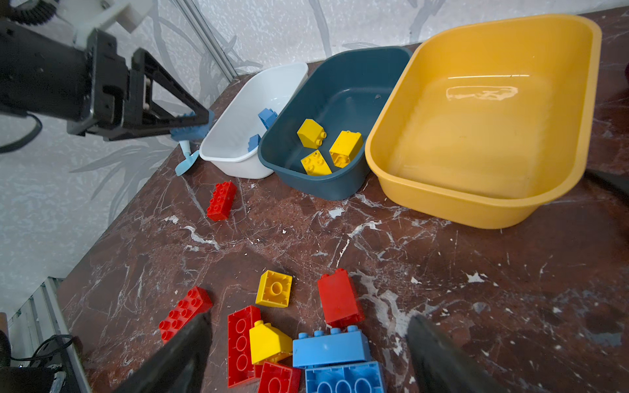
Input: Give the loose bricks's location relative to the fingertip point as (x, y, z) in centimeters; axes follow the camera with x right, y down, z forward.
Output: (2.2, 6.9, 9.5)
